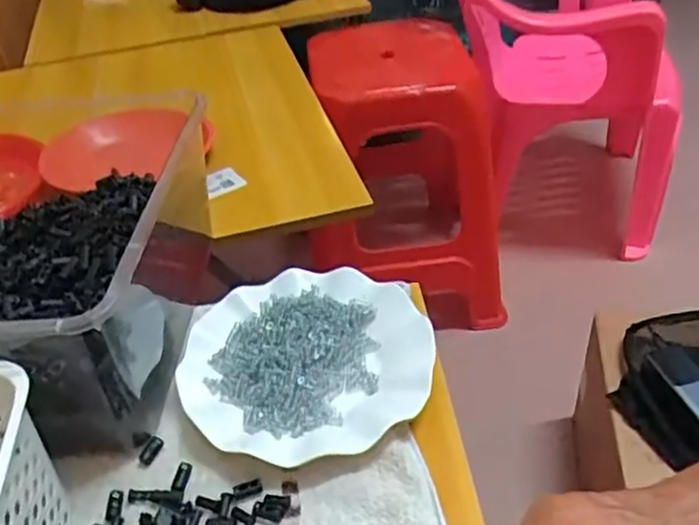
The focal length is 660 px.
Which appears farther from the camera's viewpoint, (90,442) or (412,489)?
(90,442)

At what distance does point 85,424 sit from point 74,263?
116 millimetres

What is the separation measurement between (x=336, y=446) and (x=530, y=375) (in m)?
0.847

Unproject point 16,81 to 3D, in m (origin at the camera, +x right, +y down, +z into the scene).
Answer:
(-0.488, -0.266, 0.966)

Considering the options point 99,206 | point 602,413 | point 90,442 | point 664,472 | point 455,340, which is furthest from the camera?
point 455,340

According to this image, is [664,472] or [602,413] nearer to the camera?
[664,472]

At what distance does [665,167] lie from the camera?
135.8cm

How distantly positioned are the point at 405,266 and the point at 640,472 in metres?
0.520

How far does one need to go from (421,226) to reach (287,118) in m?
0.731

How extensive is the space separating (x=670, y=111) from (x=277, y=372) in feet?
3.493

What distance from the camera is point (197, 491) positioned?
0.425 meters

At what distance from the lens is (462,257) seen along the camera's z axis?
44.68 inches

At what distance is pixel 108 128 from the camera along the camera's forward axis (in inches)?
29.71

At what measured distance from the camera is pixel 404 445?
1.418 feet

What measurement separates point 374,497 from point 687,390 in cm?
47.0

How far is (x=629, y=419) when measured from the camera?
74.6 centimetres

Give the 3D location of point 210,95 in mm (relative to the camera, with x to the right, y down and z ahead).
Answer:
(-192, -231, 910)

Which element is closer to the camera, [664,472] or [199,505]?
[199,505]

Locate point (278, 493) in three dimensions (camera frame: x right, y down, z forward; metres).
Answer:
(-0.046, 0.148, 0.422)

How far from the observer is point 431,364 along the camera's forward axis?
1.517ft

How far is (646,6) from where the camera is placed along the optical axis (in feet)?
3.600

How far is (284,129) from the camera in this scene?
30.98 inches

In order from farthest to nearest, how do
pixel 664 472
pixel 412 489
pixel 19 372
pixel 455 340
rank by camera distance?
pixel 455 340
pixel 664 472
pixel 412 489
pixel 19 372
